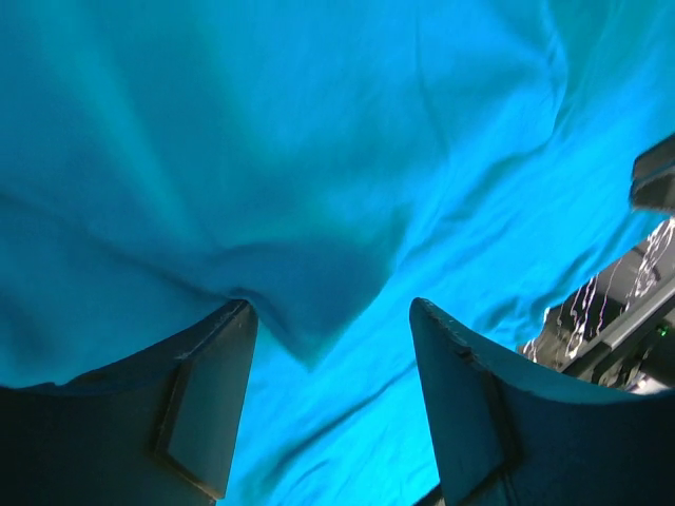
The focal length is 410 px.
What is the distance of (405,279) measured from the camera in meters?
0.19

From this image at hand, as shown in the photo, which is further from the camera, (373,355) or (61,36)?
(373,355)

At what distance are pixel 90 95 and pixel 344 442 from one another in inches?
7.64

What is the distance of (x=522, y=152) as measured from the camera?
202 millimetres

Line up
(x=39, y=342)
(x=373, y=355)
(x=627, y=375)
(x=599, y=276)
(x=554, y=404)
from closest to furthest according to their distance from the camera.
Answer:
(x=554, y=404), (x=39, y=342), (x=373, y=355), (x=599, y=276), (x=627, y=375)

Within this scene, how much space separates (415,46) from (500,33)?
0.131ft

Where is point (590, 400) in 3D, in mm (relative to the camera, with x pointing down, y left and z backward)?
(22, -38, -61)

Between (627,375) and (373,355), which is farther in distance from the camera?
(627,375)

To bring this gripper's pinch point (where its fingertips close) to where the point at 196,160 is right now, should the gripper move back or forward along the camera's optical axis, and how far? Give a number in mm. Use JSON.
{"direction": "back", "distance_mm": 30}

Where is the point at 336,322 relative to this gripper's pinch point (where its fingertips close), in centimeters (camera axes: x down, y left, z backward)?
(0.6, -0.1, -1.1)

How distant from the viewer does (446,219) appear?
0.631 ft

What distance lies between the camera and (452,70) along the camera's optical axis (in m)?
0.15

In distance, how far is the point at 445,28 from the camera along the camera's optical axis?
0.469 feet

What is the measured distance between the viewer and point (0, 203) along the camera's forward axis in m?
0.10

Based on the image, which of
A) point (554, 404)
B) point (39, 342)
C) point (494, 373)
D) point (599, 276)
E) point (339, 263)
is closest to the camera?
point (554, 404)

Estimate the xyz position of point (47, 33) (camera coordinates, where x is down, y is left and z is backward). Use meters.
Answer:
(-0.050, 0.065, -0.091)

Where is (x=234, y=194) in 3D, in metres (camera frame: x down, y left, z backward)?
(-0.019, 0.033, -0.128)

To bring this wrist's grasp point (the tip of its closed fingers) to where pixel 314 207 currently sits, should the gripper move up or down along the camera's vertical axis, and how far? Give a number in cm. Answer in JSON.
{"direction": "up", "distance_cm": 3.6}

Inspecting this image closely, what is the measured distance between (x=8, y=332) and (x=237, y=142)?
0.08m

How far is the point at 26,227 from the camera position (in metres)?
0.10

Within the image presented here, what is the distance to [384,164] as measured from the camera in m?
0.15

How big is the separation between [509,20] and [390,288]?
4.63 inches

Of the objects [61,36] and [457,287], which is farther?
[457,287]

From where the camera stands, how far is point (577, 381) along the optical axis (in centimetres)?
7.9

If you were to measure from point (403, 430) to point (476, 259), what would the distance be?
0.12 metres

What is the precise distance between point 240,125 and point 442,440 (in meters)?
0.10

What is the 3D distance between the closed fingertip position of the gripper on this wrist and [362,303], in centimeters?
1.7
